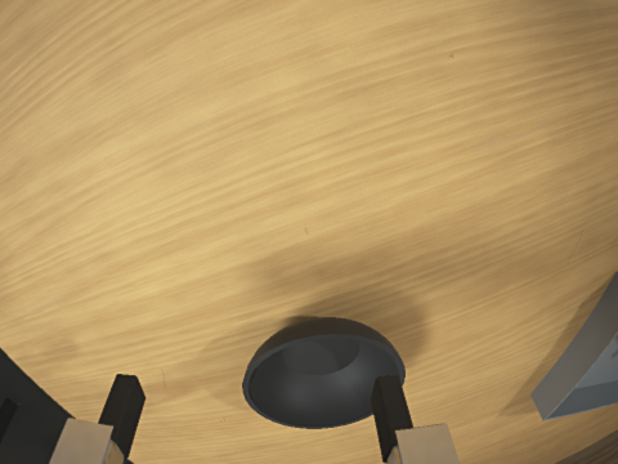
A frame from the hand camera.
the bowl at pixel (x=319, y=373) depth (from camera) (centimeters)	22.4
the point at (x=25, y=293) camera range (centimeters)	18.5
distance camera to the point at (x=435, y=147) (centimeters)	15.8
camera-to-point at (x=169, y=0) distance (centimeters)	11.8
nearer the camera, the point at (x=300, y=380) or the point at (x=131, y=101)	point at (x=131, y=101)
